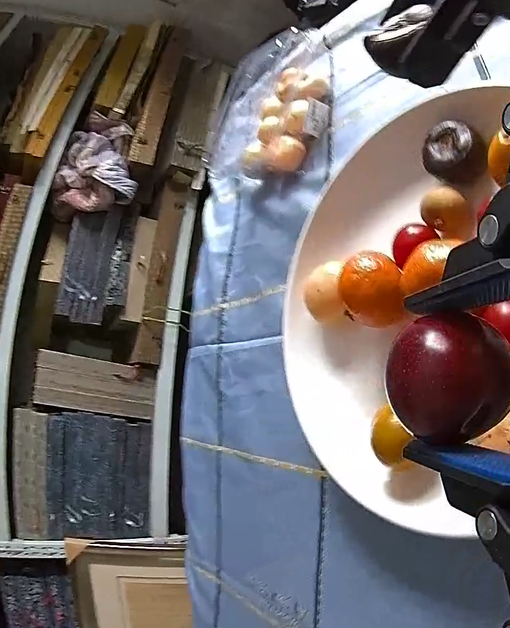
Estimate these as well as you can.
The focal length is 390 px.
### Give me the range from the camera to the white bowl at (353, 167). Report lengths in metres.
Approximately 0.265m.

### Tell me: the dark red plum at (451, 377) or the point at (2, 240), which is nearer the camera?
The dark red plum at (451, 377).

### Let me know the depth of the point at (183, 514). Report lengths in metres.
Approximately 1.171m.

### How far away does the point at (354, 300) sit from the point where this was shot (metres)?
Approximately 0.214m.

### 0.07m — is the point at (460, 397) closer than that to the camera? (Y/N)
N.

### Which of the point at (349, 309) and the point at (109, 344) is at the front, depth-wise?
The point at (349, 309).

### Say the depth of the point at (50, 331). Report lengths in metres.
Approximately 1.146m.

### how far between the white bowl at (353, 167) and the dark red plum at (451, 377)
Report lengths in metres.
Approximately 0.216m.

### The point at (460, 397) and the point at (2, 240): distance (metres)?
Approximately 1.244m.

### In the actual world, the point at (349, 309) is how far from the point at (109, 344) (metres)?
Approximately 1.190m.

